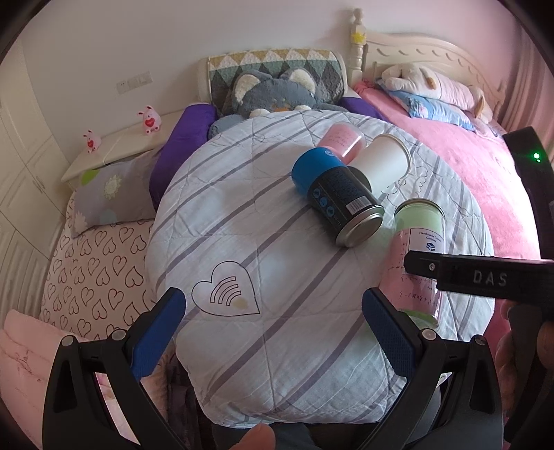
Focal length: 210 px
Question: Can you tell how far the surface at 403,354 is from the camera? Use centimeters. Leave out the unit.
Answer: 6.2

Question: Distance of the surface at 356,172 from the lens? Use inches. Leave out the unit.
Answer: 9.4

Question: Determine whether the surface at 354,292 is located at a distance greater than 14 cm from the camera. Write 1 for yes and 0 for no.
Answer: 1

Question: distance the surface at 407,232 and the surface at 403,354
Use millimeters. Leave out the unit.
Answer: 146

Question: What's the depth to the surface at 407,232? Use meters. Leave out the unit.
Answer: 0.176

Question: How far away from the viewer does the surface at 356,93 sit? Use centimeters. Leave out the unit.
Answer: 91.6

